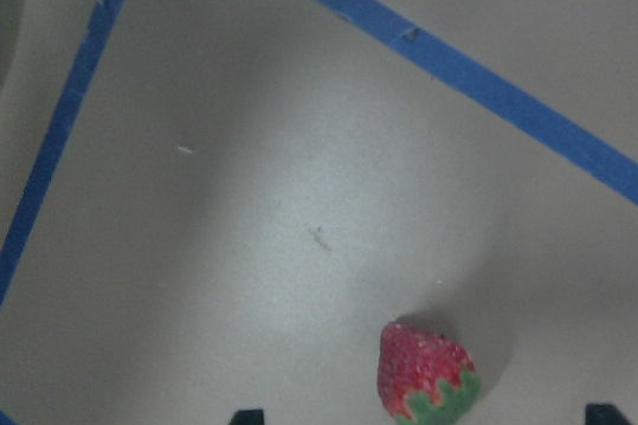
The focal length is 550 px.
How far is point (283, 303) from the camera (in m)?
0.198
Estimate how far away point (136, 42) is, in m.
0.193
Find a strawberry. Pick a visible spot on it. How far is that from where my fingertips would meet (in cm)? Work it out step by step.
Where the fingertips would meet: pixel (422, 422), depth ≈ 16.0 cm
Strawberry: pixel (430, 382), depth ≈ 15.9 cm
Forward = object depth - fingertip depth = 15.9 - 16.0 = -0.1 cm
Right of the fingertips ≈ 0.2 cm
Down from the fingertips ≈ -1.2 cm
Distance = sqrt(forward^2 + right^2 + down^2) = sqrt((-0.1)^2 + 0.2^2 + (-1.2)^2) = 1.2 cm
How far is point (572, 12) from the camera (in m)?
0.156
